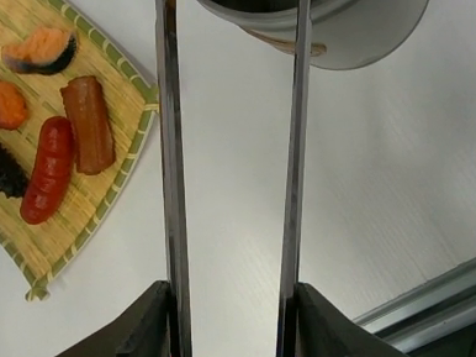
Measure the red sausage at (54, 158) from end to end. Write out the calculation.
Physical size ≈ 9.0 cm
Endpoints: (37, 222), (65, 118)
Size in the image = √((65 − 37)² + (222 − 118)²) = 108 px
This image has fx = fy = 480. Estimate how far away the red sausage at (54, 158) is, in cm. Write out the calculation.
Distance = focal length × physical size ÷ size in the image = 480 × 9.0 ÷ 108 = 40.0 cm
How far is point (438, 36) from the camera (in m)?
0.29
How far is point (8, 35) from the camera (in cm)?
40.1
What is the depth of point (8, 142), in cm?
42.5
